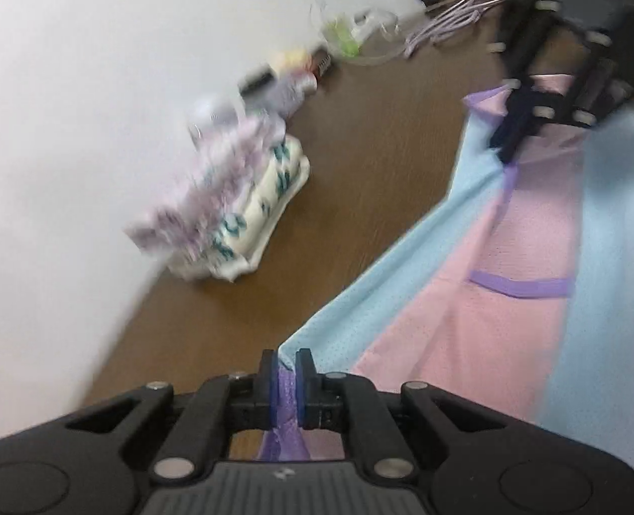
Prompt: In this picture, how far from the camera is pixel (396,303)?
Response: about 21.4 centimetres

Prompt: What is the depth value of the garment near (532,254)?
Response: about 18.6 centimetres

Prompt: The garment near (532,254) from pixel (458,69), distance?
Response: about 33.1 centimetres

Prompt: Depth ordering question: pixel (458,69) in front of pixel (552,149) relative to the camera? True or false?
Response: false

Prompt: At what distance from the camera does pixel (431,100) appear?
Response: about 38.8 centimetres

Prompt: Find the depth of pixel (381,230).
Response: about 28.7 centimetres

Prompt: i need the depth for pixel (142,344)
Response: about 40.4 centimetres

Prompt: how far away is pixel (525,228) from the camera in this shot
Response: about 20.1 centimetres

